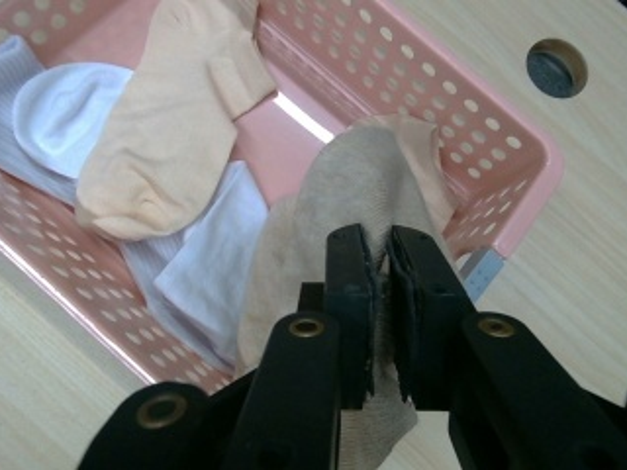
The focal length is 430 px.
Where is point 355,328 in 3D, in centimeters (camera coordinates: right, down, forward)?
(0.8, 1.7, 7.9)

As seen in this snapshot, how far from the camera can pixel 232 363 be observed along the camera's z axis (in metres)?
0.24

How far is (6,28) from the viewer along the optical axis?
0.823 ft

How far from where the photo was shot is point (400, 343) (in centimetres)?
8.9

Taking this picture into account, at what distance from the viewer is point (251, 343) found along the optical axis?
0.761 feet

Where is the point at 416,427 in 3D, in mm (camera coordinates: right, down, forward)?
(64, 120, 259)

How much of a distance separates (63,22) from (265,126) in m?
0.14

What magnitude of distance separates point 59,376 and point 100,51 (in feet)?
0.68

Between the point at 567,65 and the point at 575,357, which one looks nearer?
the point at 575,357

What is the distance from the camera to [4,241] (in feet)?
0.61

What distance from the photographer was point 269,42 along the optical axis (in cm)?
29.5

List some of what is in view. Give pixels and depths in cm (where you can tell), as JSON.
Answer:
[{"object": "peach sock", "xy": [167, 128], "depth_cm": 26.3}, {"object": "pale sock", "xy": [208, 265], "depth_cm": 24.3}, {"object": "beige sock", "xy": [355, 187]}, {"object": "white sock", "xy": [61, 108], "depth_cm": 26.9}]

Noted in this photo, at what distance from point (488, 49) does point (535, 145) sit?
13.3 centimetres

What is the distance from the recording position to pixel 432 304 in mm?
76

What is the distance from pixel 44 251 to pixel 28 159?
0.304 ft

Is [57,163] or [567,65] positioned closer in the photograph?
[57,163]

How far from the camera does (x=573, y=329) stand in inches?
10.83

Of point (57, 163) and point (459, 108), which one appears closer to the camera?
point (459, 108)
